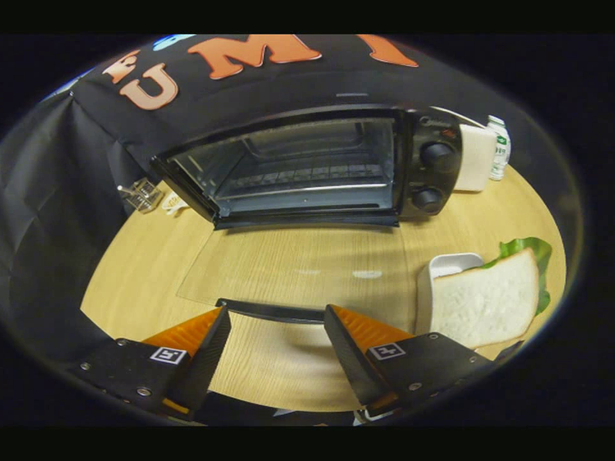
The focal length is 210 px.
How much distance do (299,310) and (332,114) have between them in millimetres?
258

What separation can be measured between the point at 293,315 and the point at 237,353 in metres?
0.10

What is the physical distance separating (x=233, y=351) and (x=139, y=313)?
0.922 feet

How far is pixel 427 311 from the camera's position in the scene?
175 millimetres

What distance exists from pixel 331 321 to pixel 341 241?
0.19 m

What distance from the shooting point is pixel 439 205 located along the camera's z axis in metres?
0.23

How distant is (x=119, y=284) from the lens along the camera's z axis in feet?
1.31

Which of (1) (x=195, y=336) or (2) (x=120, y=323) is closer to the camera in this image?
(1) (x=195, y=336)

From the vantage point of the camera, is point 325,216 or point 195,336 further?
point 325,216

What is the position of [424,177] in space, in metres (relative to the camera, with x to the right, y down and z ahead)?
(0.135, -0.069, 0.205)

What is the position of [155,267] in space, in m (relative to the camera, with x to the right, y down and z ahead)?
(-0.354, 0.100, 0.392)

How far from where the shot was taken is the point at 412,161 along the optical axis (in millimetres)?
191

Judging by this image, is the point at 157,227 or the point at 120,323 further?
the point at 157,227

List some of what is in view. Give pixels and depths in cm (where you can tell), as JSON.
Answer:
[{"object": "black toaster oven", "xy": [436, 128]}, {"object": "small bottle", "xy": [499, 148]}, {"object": "white dish", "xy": [446, 266], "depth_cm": 21.0}, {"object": "wooden table", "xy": [141, 269], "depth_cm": 40.7}, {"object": "white box", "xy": [474, 157]}]

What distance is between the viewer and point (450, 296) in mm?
204

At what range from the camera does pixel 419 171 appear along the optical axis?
0.20 m

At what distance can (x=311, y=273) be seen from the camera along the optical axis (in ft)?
0.94

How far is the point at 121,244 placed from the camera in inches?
21.29
